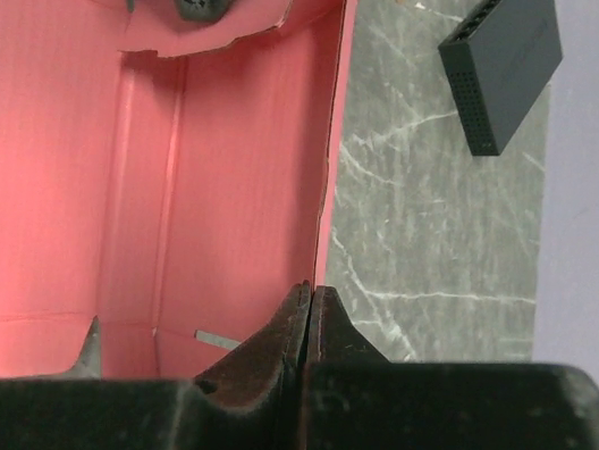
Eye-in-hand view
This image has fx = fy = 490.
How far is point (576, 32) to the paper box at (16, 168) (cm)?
52.7
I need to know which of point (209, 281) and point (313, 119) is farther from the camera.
point (209, 281)
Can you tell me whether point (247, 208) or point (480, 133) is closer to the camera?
point (247, 208)
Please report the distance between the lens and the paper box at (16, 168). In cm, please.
17.6
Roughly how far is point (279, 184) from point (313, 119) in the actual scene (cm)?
2.4
